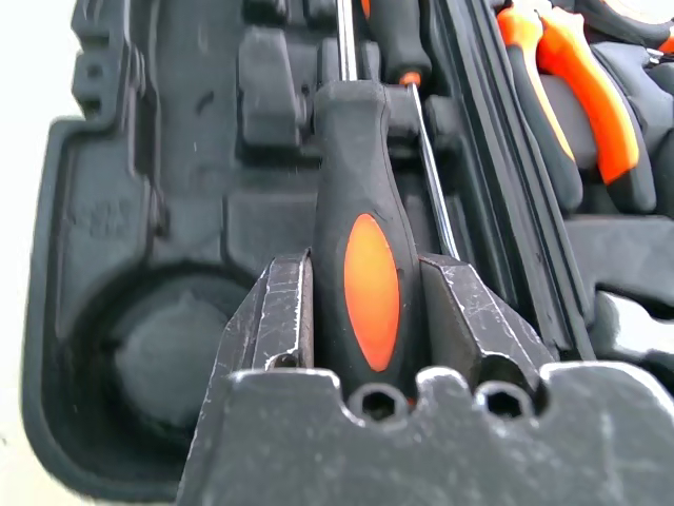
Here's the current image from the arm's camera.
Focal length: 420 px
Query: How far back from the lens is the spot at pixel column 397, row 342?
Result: Close to 7.7 centimeters.
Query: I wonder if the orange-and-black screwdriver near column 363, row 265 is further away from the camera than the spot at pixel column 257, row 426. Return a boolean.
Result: True
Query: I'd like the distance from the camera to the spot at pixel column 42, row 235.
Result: Somewhere near 10.8 centimeters.
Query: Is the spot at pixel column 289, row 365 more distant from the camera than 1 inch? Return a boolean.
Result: True
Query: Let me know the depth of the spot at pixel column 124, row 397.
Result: Its depth is about 10.4 centimeters.
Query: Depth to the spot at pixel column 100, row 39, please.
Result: I'd say 13.8 centimeters.
